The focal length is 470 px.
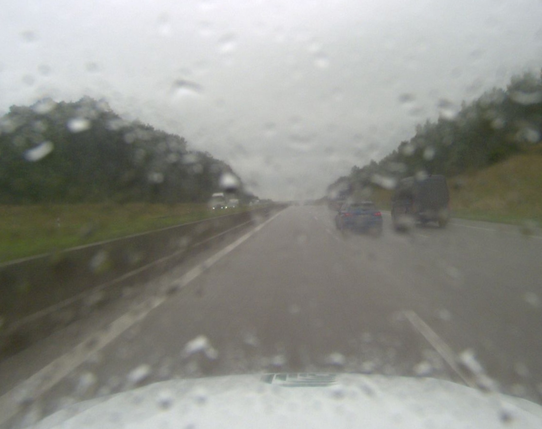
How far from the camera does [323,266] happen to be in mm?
10716

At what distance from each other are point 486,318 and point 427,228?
55.3ft

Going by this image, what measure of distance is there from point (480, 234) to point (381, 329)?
18186 mm

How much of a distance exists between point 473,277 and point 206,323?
531 centimetres

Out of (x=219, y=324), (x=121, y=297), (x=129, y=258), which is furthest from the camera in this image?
(x=129, y=258)

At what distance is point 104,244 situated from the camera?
7670 mm

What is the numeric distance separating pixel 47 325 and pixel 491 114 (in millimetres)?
63940

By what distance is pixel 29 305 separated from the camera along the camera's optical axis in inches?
216

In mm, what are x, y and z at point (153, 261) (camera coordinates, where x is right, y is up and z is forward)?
(-2371, -947, 9780)

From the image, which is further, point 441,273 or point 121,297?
point 441,273

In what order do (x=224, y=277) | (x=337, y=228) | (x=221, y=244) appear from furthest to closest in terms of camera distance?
(x=337, y=228) → (x=221, y=244) → (x=224, y=277)

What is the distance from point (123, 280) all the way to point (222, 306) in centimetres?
208

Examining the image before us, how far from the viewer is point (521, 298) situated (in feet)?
22.5

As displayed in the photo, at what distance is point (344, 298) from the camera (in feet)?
23.8

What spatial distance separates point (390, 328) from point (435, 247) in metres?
17.5

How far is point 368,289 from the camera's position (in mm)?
7821

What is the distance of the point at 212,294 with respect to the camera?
7981mm

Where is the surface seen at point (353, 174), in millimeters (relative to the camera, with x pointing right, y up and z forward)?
(12060, 5756, 66881)

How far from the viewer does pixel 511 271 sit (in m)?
9.35

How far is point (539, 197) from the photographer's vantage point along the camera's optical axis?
104ft

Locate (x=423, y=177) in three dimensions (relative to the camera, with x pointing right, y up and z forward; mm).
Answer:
(7311, 1733, 21976)

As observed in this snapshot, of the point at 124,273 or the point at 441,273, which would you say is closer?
the point at 124,273

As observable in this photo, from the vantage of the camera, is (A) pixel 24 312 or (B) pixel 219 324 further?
(B) pixel 219 324
